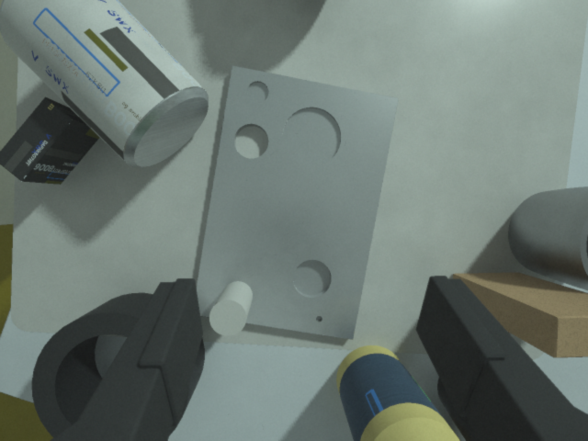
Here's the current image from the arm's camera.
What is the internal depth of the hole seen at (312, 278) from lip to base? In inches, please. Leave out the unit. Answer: 0.3
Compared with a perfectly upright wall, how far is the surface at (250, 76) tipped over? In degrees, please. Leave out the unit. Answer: 89
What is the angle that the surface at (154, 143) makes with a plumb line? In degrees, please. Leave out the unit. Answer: 0
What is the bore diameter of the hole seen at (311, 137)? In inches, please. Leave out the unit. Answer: 1.9
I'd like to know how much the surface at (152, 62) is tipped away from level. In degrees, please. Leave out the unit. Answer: 41
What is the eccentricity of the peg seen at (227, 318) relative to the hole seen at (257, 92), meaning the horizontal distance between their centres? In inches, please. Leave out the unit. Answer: 6.5
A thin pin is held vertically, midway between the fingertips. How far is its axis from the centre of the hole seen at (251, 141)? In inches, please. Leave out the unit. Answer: 3.4
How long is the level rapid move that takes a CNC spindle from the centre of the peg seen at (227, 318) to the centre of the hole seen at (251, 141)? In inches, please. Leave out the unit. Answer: 5.0
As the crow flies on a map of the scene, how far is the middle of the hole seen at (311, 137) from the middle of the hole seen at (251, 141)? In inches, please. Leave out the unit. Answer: 1.9
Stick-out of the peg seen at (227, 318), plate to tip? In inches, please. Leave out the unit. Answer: 2.0
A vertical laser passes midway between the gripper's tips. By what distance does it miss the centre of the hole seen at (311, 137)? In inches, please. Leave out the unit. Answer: 3.3
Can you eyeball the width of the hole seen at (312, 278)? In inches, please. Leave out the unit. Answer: 1.3
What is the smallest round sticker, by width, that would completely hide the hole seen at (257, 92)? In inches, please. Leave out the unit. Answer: 0.7
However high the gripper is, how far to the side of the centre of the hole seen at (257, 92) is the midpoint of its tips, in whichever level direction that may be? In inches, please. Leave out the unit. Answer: 4.7
